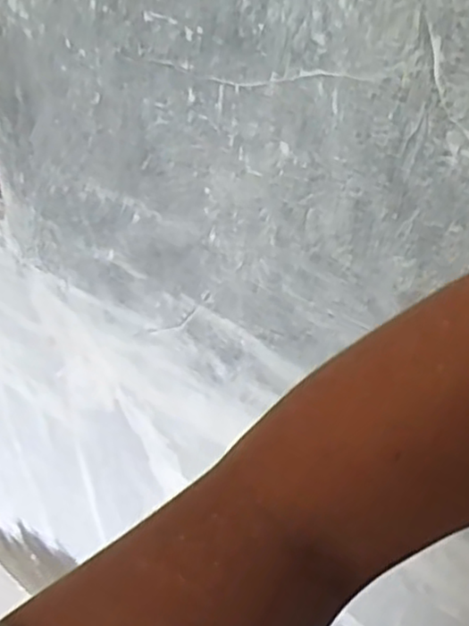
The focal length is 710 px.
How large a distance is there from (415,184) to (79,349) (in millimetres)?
576

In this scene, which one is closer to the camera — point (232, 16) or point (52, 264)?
point (232, 16)

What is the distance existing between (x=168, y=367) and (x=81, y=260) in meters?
0.153

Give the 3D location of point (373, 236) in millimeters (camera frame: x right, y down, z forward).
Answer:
(101, -56, 504)

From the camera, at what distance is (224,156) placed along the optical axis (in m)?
0.575

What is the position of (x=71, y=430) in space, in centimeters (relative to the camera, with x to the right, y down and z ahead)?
(-23.8, 17.1, 108.7)

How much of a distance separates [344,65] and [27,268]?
0.569 metres

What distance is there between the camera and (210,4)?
505mm

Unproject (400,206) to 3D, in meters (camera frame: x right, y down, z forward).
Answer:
(0.114, -0.074, 0.474)

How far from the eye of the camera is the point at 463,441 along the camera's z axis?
0.224m

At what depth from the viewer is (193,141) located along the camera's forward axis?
593mm

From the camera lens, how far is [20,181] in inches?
32.03

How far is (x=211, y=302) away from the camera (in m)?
0.681

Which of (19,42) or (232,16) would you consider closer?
(232,16)

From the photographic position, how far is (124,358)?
856mm

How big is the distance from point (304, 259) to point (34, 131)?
359 mm

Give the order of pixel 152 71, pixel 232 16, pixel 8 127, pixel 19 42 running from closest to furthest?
1. pixel 232 16
2. pixel 152 71
3. pixel 19 42
4. pixel 8 127

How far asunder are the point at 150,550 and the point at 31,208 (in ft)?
2.123

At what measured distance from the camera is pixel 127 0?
1.872 ft

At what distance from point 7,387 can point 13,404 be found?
43 mm

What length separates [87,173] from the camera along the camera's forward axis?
2.388 ft

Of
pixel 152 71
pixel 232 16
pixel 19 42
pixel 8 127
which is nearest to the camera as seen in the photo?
pixel 232 16

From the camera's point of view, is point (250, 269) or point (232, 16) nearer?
point (232, 16)
